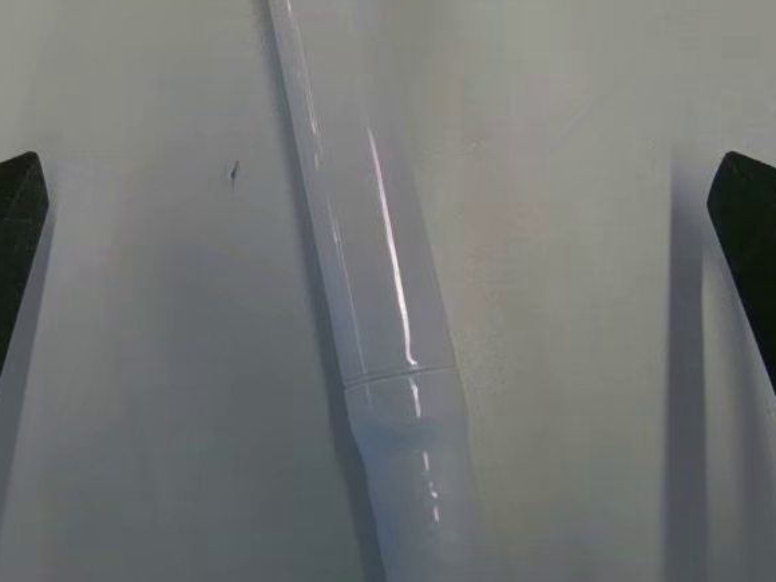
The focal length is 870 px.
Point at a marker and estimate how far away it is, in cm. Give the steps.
Location: (361, 197)
Edge pixels: (307, 208), (412, 187)
Apparent size = √((412 − 307)² + (208 − 187)²) = 107 px
True size ≈ 1.6 cm
Depth = focal length × true size / apparent size = 870 × 1.6 / 107 = 13.0 cm
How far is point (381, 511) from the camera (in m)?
0.118
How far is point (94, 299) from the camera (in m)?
0.132
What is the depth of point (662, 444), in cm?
13.0
